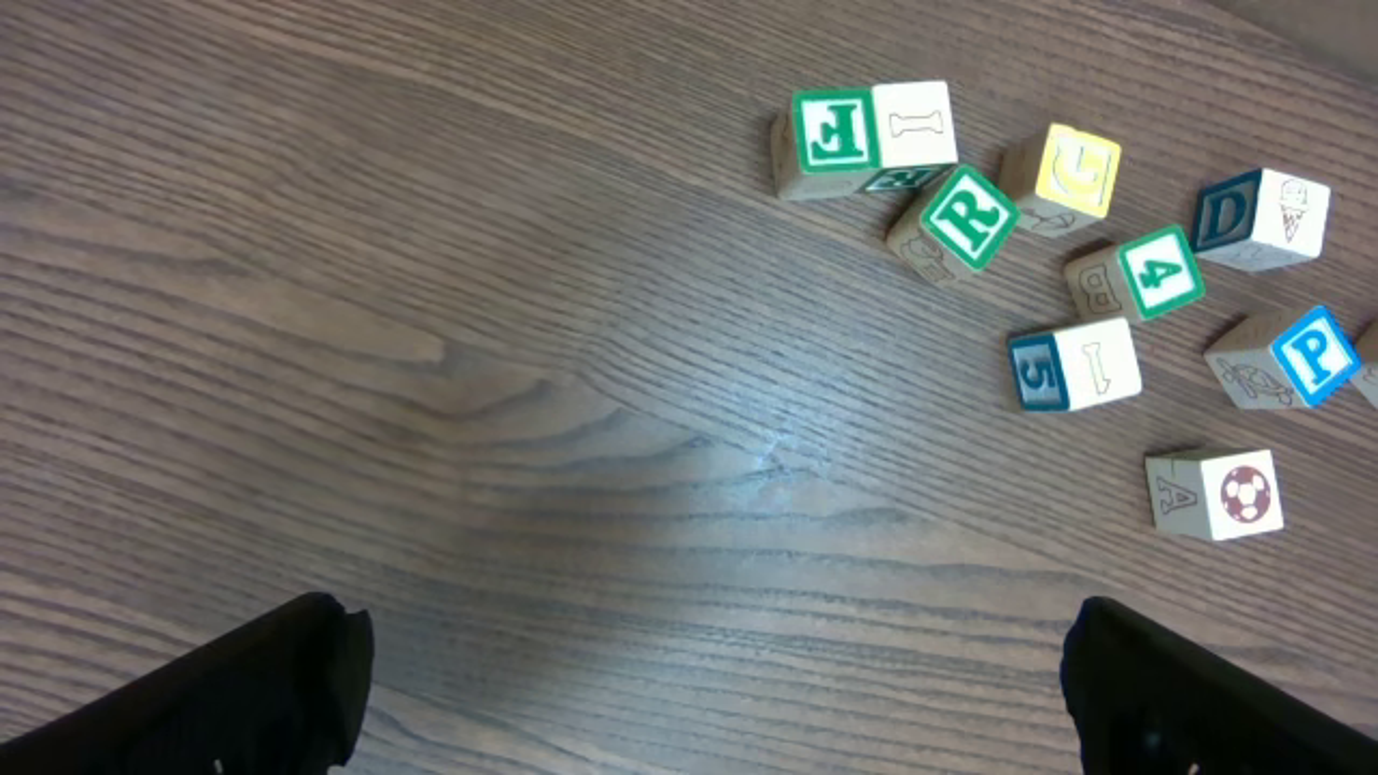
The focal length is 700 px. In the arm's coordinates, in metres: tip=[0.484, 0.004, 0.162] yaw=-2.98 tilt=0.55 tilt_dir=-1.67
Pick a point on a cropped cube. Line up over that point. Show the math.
Cropped cube: pixel (1260, 212)
Going straight down, the gripper lands at: (621, 513)
Gap right in the image ≈ 0.243 m
Gap up in the image ≈ 0.116 m
Image right, in the arm's axes = (cos(yaw), sin(yaw)) = (cos(-2.98), sin(-2.98)) = (-0.987, -0.161)
Image up, in the arm's axes = (-sin(yaw), cos(yaw)) = (0.161, -0.987)
Move = gap right * image right + gap up * image up = 0.243 * (-0.987, -0.161) + 0.116 * (0.161, -0.987) = (-0.221, -0.154) m
Target = tip + move = (0.484, 0.004) + (-0.221, -0.154) = (0.263, -0.150) m
Distance to move = sqrt((-0.221)^2 + (-0.154)^2) = 0.269 m
Lined up already (within 0.02 m)? 0.269 >= 0.02, so no
